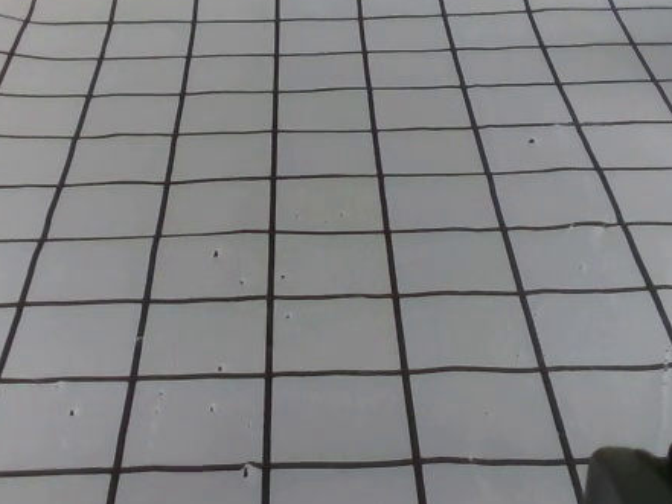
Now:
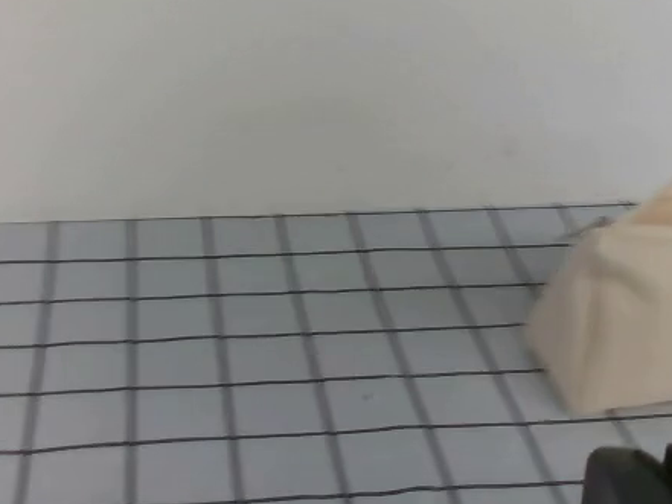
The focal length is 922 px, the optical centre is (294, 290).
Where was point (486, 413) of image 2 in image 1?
[668, 158]
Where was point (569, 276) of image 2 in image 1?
out of view
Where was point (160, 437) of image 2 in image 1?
[305, 174]
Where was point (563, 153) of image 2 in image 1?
out of view
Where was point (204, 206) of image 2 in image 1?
out of view
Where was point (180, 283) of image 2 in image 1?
[327, 41]
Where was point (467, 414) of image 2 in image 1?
[644, 160]
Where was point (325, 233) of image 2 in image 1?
out of view
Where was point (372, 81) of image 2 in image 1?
out of view
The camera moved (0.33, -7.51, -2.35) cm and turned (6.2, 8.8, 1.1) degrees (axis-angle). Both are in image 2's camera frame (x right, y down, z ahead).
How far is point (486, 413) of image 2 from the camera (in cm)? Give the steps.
Same point in image 1: (668, 158)
Lens distortion: small
With the camera's turn undone = (668, 158) rotated by (-6.2, -8.8, -1.1) degrees = (507, 257)
Parallax in y = 257 - 413 = -156 px
Pixels from centre = 257 - 290 = -33 px
Depth = (focal length * move down - pixels from centre * move ahead) / parallax = (922 * (-7.51) - (-33) * (-2.35)) / (-156) = (-6924.22 - 77.55) / (-156) = -7001.77 / (-156) = 44.9 cm
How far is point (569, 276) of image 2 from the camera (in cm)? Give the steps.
Same point in image 1: out of view, so can't triangulate
Estimated depth ≈ 44.8 cm
